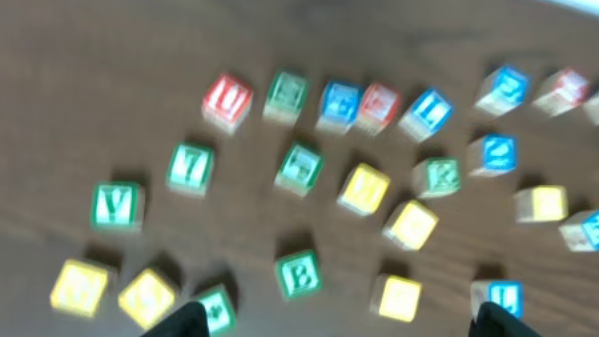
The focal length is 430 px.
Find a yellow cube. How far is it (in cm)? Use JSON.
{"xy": [145, 299], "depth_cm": 31.4}
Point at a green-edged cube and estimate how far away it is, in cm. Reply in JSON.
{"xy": [193, 159], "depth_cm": 33.8}
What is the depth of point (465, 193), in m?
0.417
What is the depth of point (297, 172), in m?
0.354
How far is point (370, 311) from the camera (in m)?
0.378
